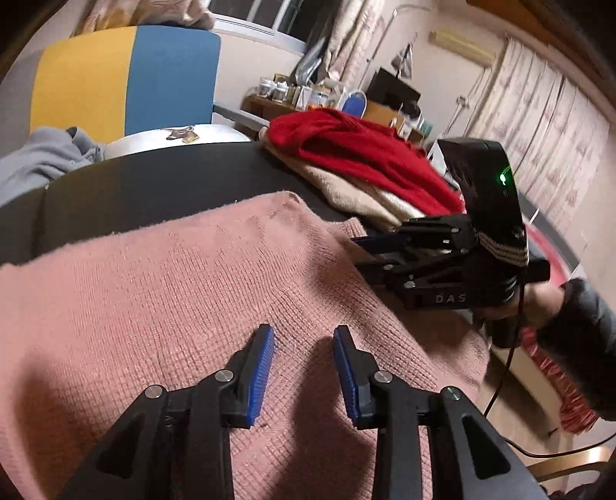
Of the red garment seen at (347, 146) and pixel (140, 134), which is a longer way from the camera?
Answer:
Pixel (140, 134).
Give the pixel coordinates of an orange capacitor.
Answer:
Not in this picture.
